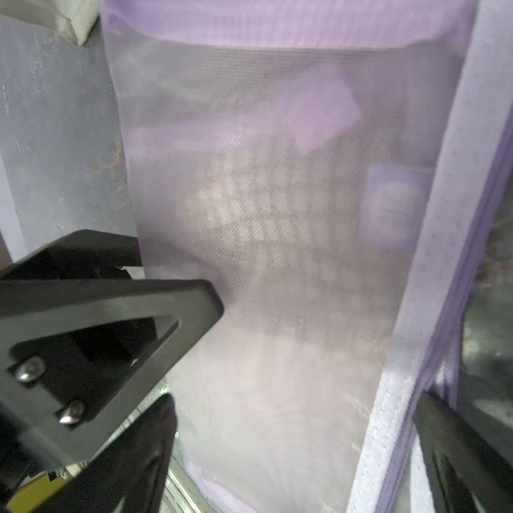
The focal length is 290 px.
Tell me how much farther the gripper must advance to line up with the pouch near [284, 223]. Use meters. Roughly is fine. Number only. -> 0.04
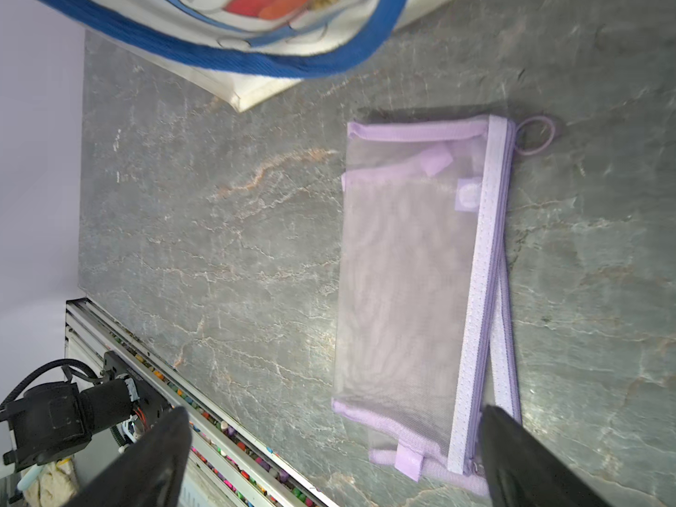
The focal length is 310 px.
Tell me how much farther the gripper must advance to line up with the small square label near [467, 192]. Use meters. Roughly is fine. Number only. -> 0.15
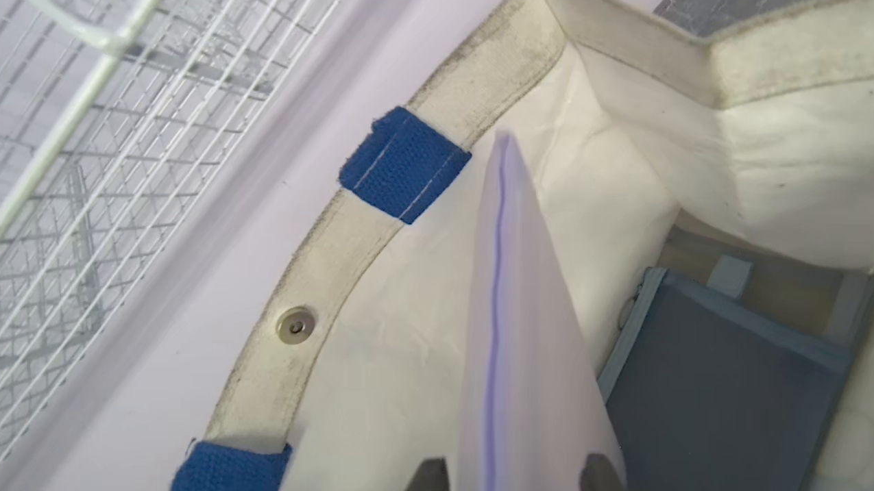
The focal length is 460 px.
Tell me how much farther the gripper must advance to line up with the blue-grey pouch near [730, 387]. Use meters. Roughly is fine. Number only. -> 0.14
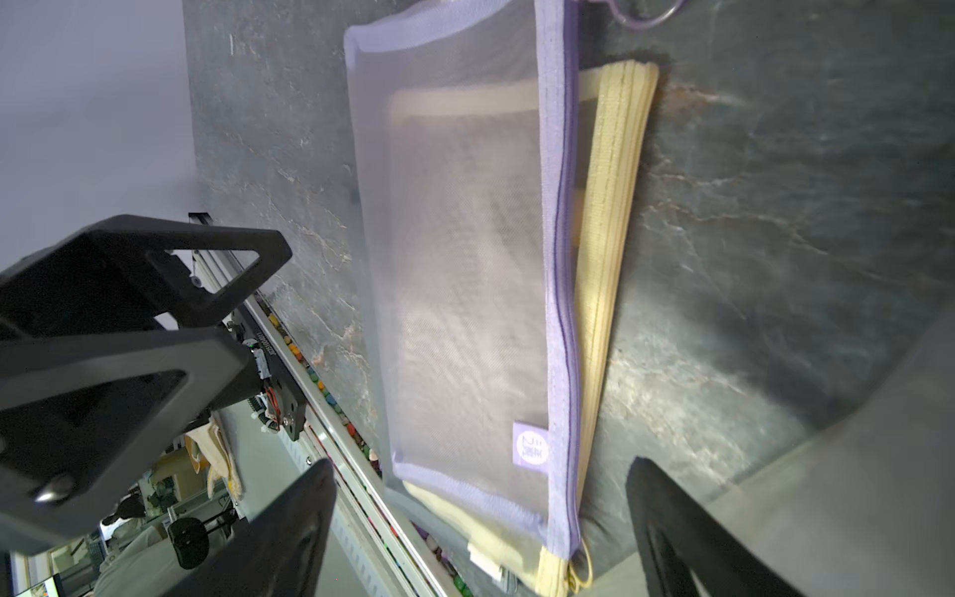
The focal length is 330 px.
Tell me how much farther the gripper must advance to line up with the cream pouch near [615, 206]. Use meters. Roughly is fine. Number only. -> 0.06
